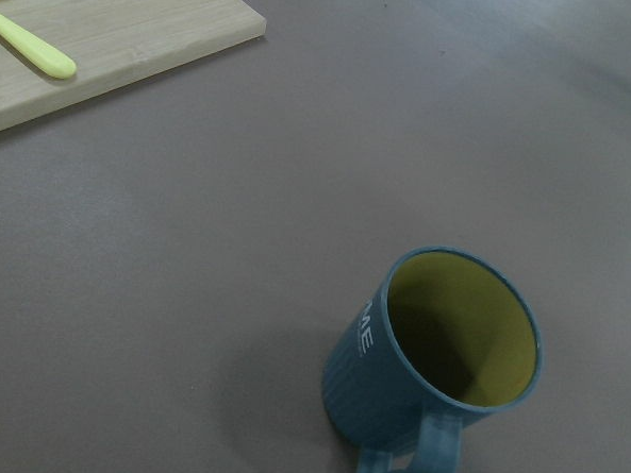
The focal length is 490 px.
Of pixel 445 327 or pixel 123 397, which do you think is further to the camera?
pixel 445 327

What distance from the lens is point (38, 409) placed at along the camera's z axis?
23.8 cm

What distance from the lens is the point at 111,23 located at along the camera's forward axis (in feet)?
1.311

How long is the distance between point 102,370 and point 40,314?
47 millimetres

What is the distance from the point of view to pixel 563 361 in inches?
13.97

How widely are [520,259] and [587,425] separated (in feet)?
0.438

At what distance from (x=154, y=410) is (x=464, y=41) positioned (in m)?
0.555

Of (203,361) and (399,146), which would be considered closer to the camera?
(203,361)

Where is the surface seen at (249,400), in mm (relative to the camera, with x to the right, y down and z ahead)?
(-36, 90, 271)

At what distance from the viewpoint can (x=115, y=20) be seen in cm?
40.4

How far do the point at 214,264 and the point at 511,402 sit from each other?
19.1 centimetres

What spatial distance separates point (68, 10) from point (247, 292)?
277 millimetres

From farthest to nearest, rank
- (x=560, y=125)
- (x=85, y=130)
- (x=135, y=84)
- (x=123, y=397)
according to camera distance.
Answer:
(x=560, y=125) → (x=135, y=84) → (x=85, y=130) → (x=123, y=397)

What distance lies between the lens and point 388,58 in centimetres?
53.2

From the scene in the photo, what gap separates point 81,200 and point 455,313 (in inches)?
9.39

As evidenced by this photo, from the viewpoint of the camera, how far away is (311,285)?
1.077 feet

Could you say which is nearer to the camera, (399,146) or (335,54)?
(399,146)

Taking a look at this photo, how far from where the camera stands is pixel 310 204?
0.372 m

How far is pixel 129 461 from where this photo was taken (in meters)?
0.237

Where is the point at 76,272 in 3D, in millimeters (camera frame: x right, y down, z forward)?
(-137, 21, 285)

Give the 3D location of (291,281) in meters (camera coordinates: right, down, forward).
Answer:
(-0.016, 0.029, 0.326)

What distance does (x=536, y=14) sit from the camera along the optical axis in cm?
74.1

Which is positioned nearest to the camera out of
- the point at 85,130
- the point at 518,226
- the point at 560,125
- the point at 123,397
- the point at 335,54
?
the point at 123,397
